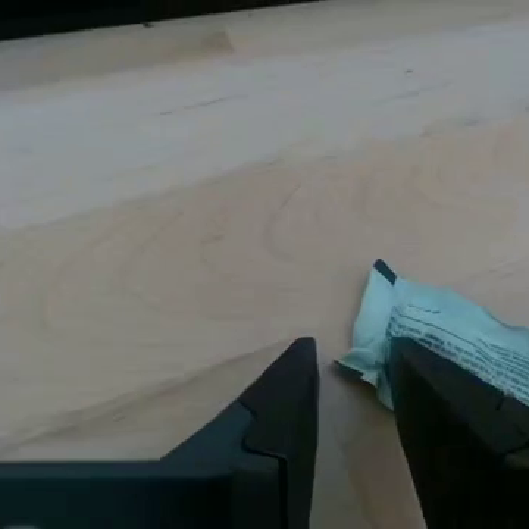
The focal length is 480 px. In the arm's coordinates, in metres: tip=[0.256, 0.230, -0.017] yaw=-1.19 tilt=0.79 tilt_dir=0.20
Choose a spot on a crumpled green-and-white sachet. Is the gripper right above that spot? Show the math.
Crumpled green-and-white sachet: at (469, 346)
Where the gripper would land: (348, 352)
Error right in the picture ≈ 0.021 m
Error up in the picture ≈ -0.002 m
Picture right, in the arm's axes = (cos(yaw), sin(yaw)) = (cos(-1.19), sin(-1.19)) = (0.372, -0.928)
Picture up, in the arm's axes = (-sin(yaw), cos(yaw)) = (0.928, 0.372)
Move = error right × picture right + error up × picture up = 0.021 × (0.372, -0.928) + (-0.002) × (0.928, 0.372) = (0.006, -0.020) m
Target = tip + move = (0.256, 0.230) + (0.006, -0.020) = (0.262, 0.210) m
Distance to move = √(0.006² + (-0.020)²) = 0.021 m
Lined up (within 0.02 m)? 0.021 ≥ 0.02, so no
